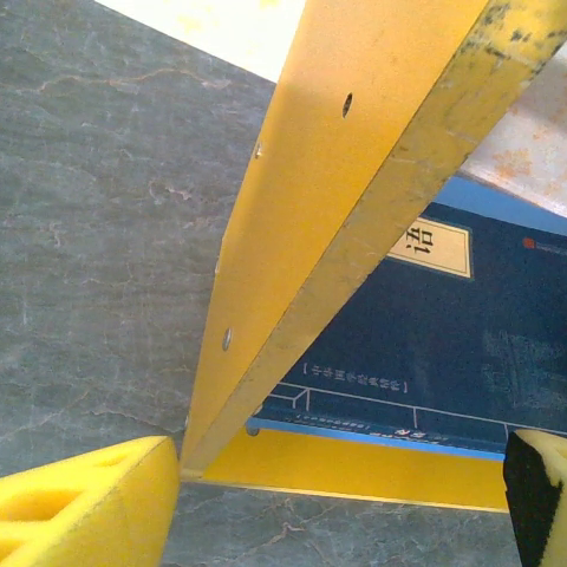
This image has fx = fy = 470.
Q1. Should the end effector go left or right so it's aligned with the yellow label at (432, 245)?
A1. right

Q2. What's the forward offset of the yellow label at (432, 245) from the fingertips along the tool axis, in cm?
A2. 16.8cm

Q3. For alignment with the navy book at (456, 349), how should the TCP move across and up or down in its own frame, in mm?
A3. right by 55mm and down by 54mm

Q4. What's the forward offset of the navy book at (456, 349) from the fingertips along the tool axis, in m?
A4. 0.120m

